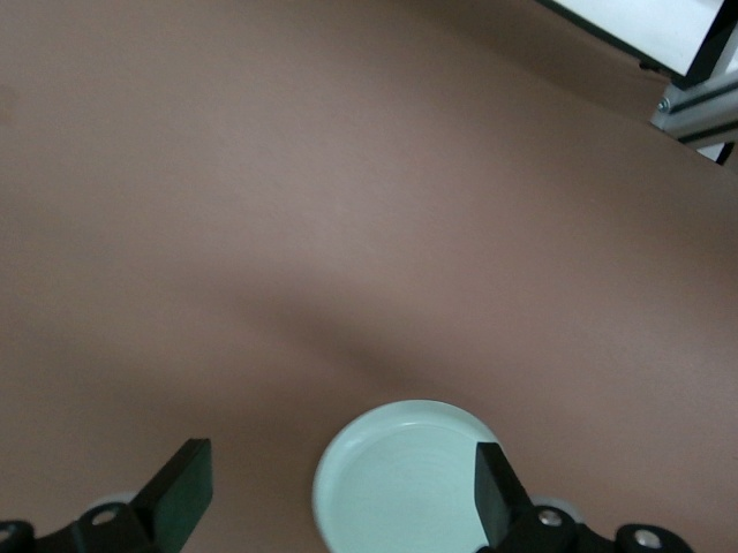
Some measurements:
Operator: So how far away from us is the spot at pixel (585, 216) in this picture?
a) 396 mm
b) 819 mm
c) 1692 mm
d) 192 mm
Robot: a
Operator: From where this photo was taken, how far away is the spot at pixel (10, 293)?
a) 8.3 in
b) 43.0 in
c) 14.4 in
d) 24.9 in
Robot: c
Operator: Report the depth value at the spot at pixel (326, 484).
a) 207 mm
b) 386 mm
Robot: b
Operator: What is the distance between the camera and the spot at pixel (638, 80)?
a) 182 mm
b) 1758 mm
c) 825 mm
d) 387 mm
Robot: d
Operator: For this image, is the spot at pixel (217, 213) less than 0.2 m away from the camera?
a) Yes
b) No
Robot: b
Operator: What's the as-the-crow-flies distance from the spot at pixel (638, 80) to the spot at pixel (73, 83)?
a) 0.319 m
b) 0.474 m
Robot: b
